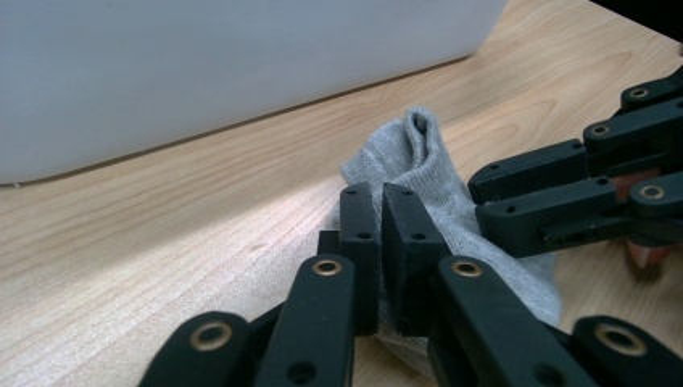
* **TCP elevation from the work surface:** 2.4 cm
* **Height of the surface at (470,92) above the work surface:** 0.0 cm
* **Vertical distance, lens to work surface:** 11.5 cm
